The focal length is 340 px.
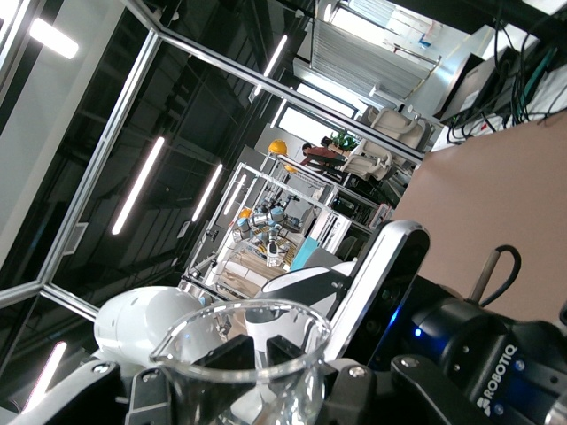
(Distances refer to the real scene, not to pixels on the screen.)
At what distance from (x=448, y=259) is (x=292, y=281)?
2.003 feet

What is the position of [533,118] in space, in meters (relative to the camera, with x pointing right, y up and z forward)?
(0.521, 0.201, 0.712)

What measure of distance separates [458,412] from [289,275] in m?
0.161

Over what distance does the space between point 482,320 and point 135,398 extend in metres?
0.120

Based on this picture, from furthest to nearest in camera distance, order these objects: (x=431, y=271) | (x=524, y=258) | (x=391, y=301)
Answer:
(x=431, y=271)
(x=524, y=258)
(x=391, y=301)

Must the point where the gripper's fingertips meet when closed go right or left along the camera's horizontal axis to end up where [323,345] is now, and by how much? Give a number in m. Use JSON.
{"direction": "right", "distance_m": 0.023}

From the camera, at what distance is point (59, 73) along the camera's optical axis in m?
2.294

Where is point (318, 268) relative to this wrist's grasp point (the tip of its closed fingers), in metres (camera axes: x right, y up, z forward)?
(0.033, 0.023, 0.067)

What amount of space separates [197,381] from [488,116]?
1001 mm

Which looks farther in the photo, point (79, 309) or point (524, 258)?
point (79, 309)

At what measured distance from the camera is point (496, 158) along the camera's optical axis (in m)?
0.747

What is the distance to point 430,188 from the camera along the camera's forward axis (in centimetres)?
105.6

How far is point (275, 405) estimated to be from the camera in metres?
0.092

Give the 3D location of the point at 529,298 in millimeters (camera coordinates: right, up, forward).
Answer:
(335, -117, 467)

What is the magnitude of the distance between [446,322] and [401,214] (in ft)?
3.683

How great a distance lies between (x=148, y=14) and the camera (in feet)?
3.906

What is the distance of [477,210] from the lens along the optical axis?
2.356 ft

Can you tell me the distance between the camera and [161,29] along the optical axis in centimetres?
126.4

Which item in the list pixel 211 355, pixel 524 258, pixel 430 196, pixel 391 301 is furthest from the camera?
pixel 430 196

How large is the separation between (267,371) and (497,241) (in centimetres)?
63.0

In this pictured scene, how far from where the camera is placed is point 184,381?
9.7cm

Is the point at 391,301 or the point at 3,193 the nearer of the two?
the point at 391,301

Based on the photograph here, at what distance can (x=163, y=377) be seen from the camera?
0.333 feet

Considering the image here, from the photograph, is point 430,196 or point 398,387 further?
point 430,196

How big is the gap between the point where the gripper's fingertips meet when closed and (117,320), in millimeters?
379

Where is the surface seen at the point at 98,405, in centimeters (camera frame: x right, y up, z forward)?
(-5.2, -5.3, 9.4)

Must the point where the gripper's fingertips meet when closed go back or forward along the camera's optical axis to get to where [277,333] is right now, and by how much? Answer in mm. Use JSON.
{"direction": "back", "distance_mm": 24}
